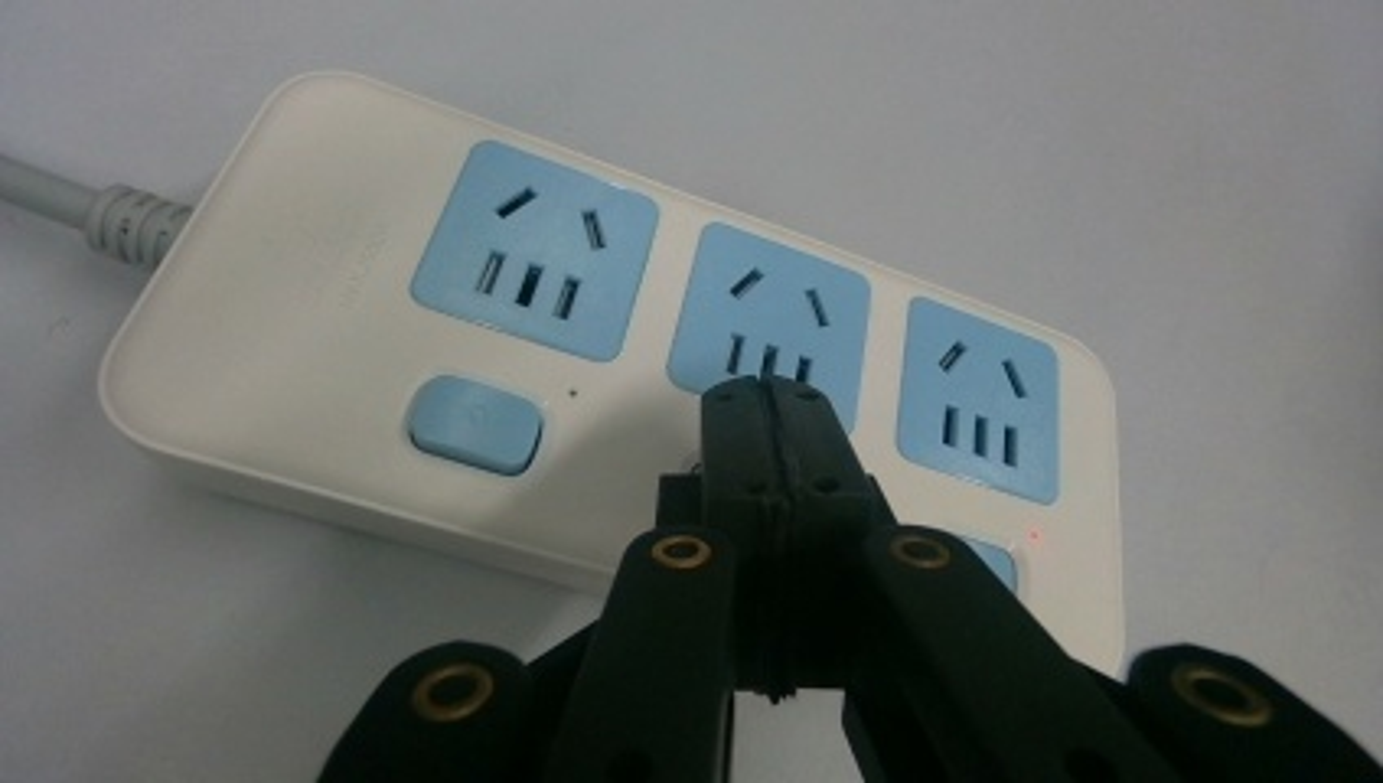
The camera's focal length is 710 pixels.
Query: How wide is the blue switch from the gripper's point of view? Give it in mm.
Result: 12 millimetres
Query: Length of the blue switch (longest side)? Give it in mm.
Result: 19 millimetres
